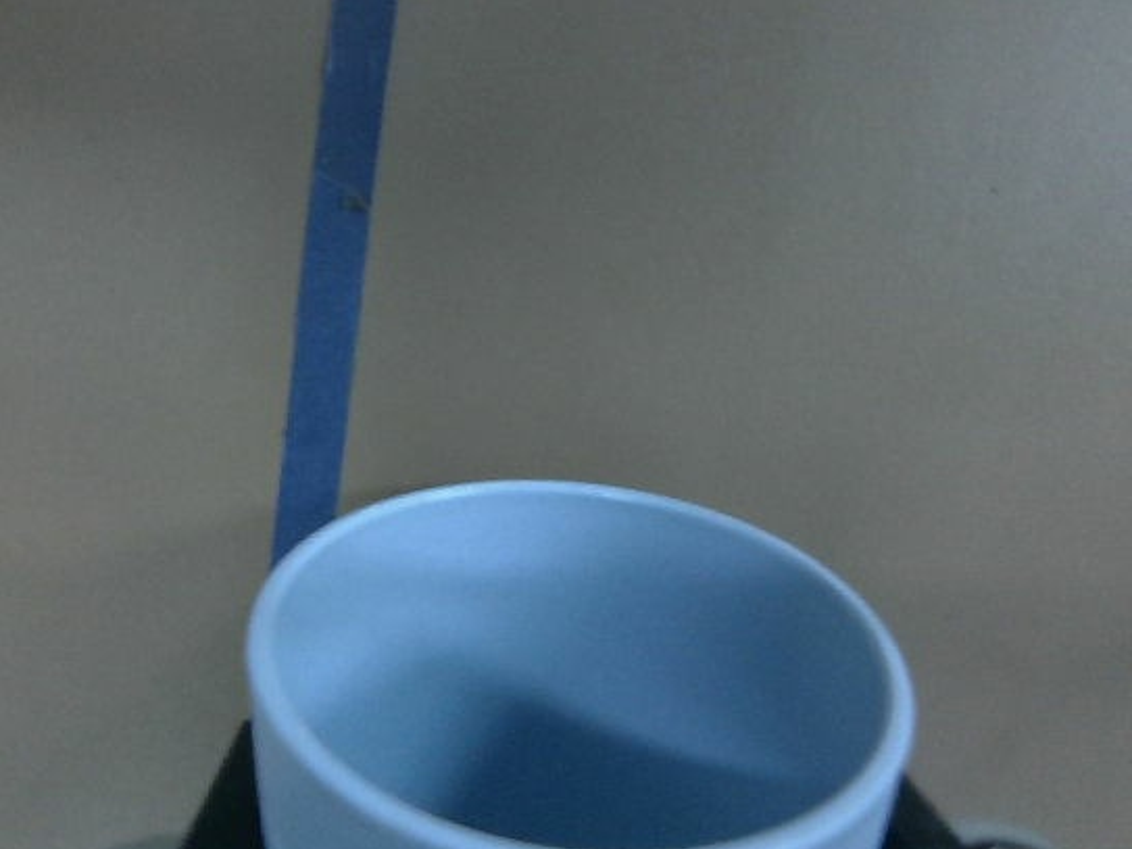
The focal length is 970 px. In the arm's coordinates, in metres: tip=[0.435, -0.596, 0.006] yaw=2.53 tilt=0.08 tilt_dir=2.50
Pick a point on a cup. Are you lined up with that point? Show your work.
Cup: at (632, 689)
Going straight down, the gripper lands at: (541, 748)
Offset right in the image ≈ 0.014 m
Offset up in the image ≈ 0.011 m
Image right, in the arm's axes = (cos(yaw), sin(yaw)) = (cos(2.53), sin(2.53)) = (-0.819, 0.574)
Image up, in the arm's axes = (-sin(yaw), cos(yaw)) = (-0.574, -0.819)
Move = offset right × image right + offset up × image up = 0.014 × (-0.819, 0.574) + 0.011 × (-0.574, -0.819) = (-0.018, -0.001) m
Goal = tip + move = (0.435, -0.596) + (-0.018, -0.001) = (0.417, -0.597) m
Distance to move = √((-0.018)² + (-0.001)²) = 0.018 m
Lined up (within 0.02 m)? 0.018 < 0.02, so yes
